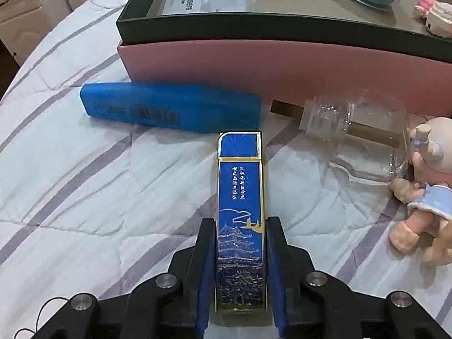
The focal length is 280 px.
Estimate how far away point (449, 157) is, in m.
0.107
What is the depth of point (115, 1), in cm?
22.0
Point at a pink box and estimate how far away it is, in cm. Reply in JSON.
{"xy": [316, 73], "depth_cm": 13.2}
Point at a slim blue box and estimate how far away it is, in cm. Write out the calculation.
Position in the image: (240, 213)
Edge pixels: (216, 221), (265, 221)
Apparent size = 265 - 216 = 49 px
True size ≈ 2.0 cm
Depth = focal length * true size / apparent size = 280 * 2.0 / 49 = 11.4 cm
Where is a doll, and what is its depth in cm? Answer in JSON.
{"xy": [439, 182], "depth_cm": 11.2}
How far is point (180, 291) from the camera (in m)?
0.075
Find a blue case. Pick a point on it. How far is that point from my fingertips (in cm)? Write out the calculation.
Where the fingertips would meet: at (236, 227), depth ≈ 13.1 cm
Blue case: at (171, 107), depth ≈ 13.8 cm
Forward = object depth - fingertip depth = 13.8 - 13.1 = 0.7 cm
Right of the fingertips ≈ -3.3 cm
Down from the fingertips ≈ -5.8 cm
Distance = sqrt(forward^2 + right^2 + down^2) = sqrt(0.7^2 + (-3.3)^2 + (-5.8)^2) = 6.7 cm
